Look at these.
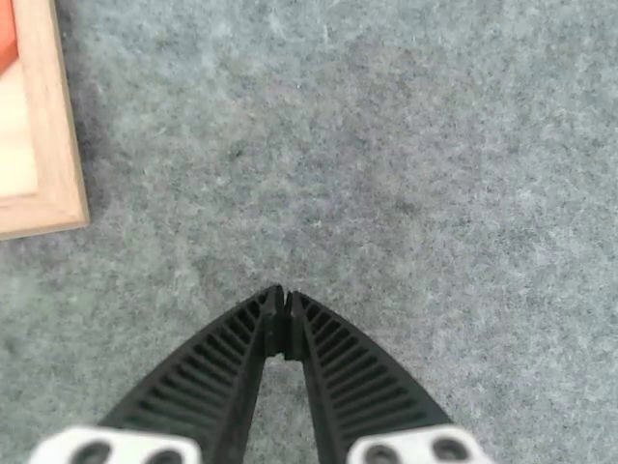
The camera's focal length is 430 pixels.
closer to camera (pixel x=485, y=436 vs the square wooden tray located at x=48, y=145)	The square wooden tray located at x=48, y=145
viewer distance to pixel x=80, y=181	130 millimetres
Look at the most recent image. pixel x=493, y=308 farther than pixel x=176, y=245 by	28 millimetres
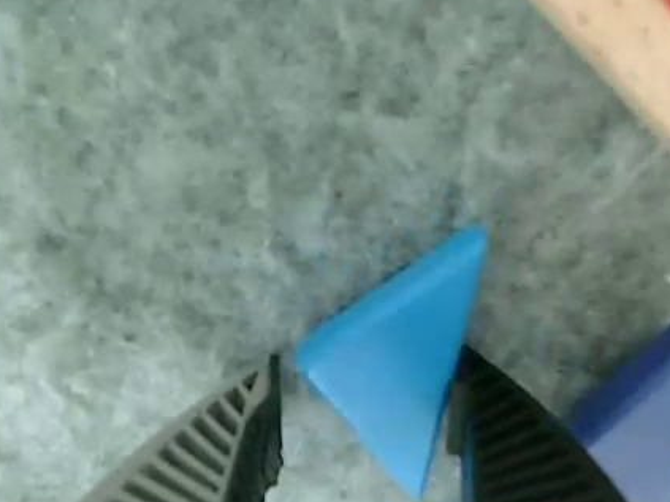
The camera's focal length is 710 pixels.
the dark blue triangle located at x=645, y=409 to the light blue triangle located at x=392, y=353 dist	41 millimetres
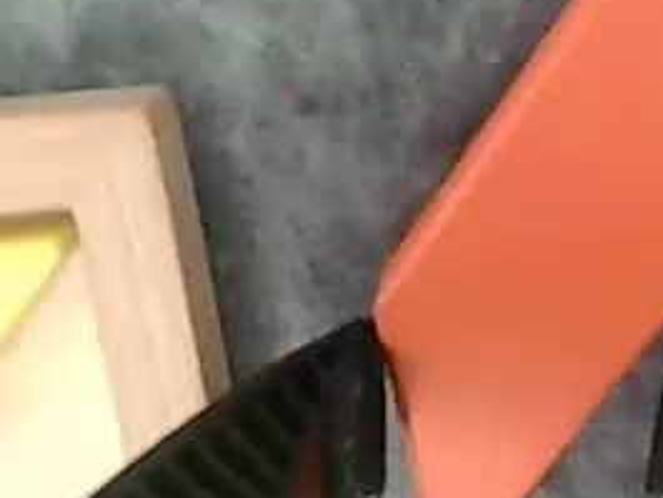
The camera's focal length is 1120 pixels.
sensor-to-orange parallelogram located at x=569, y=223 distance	105 millimetres
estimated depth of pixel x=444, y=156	113 millimetres
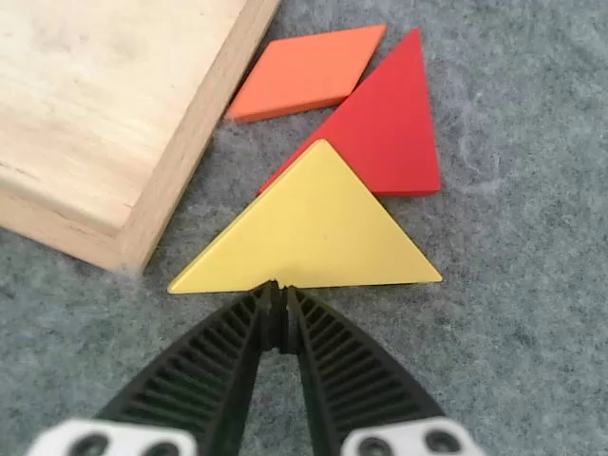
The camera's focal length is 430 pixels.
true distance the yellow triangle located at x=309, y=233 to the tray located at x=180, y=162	47 millimetres
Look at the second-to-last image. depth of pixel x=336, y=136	115 millimetres
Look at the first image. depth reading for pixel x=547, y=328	172 millimetres
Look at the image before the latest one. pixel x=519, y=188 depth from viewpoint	104 millimetres
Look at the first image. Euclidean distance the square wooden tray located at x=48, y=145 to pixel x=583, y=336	203 millimetres
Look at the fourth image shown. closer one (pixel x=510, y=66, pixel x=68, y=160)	Pixel x=68, y=160
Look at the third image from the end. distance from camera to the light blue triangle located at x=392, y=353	108 millimetres
